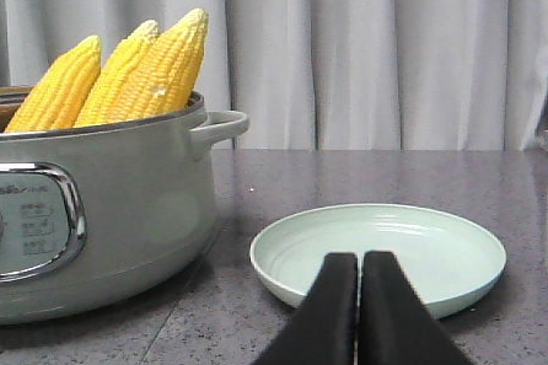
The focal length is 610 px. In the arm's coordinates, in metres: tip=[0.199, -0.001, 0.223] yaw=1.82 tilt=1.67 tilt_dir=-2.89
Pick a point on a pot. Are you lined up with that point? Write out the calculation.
Pot: pixel (86, 215)
Spot straight below the gripper: below the image
Gap right in the image ≈ -0.167 m
Gap up in the image ≈ 0.258 m
Image right, in the arm's axes = (cos(yaw), sin(yaw)) = (cos(1.82), sin(1.82)) = (-0.247, 0.969)
Image up, in the arm's axes = (-sin(yaw), cos(yaw)) = (-0.969, -0.247)
Move = gap right × image right + gap up × image up = -0.167 × (-0.247, 0.969) + 0.258 × (-0.969, -0.247) = (-0.209, -0.226) m
Goal = tip + move = (0.199, -0.001) + (-0.209, -0.226) = (-0.010, -0.227) m
Length of the move = √((-0.209)² + (-0.226)²) = 0.308 m
Lined up (within 0.02 m)? 0.308 ≥ 0.02, so no
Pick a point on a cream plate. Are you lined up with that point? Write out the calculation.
Cream plate: pixel (452, 261)
Spot straight below the gripper: below the image
Gap right in the image ≈ 0.088 m
Gap up in the image ≈ 0.344 m
Image right, in the arm's axes = (cos(yaw), sin(yaw)) = (cos(1.82), sin(1.82)) = (-0.247, 0.969)
Image up, in the arm's axes = (-sin(yaw), cos(yaw)) = (-0.969, -0.247)
Move = gap right × image right + gap up × image up = 0.088 × (-0.247, 0.969) + 0.344 × (-0.969, -0.247) = (-0.355, 0.000) m
Goal = tip + move = (0.199, -0.001) + (-0.355, 0.000) = (-0.156, -0.001) m
Length of the move = √((-0.355)² + 0.000²) = 0.355 m
Lined up (within 0.02 m)? 0.355 ≥ 0.02, so no
